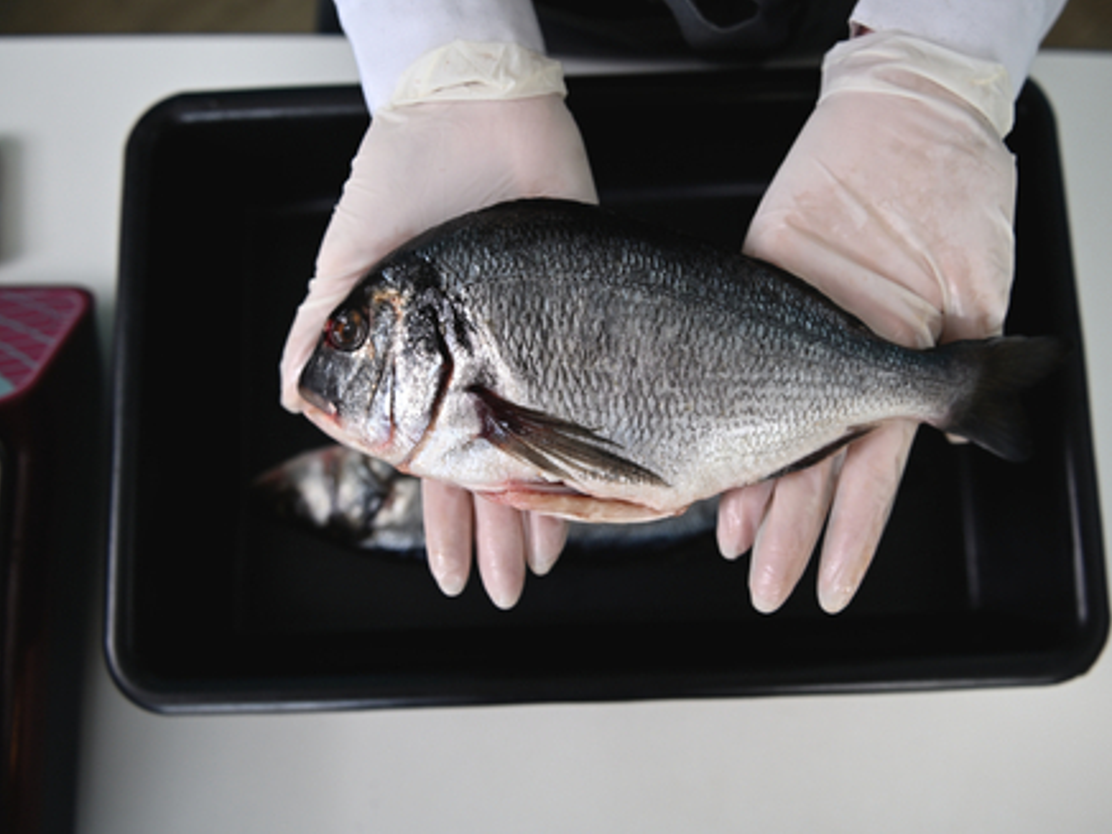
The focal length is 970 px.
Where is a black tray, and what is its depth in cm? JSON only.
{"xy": [575, 623], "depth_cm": 39.8}
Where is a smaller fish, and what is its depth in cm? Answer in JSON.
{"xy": [396, 506], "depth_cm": 40.3}
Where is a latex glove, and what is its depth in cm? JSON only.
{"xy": [888, 269], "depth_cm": 36.2}
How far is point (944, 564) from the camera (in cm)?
40.7
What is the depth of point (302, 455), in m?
0.41
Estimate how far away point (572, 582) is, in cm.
40.0
